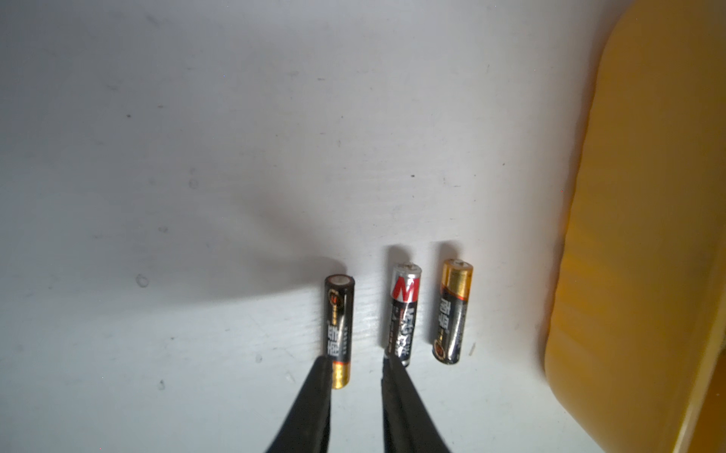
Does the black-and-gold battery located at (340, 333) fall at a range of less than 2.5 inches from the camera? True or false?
false
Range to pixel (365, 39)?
104 millimetres
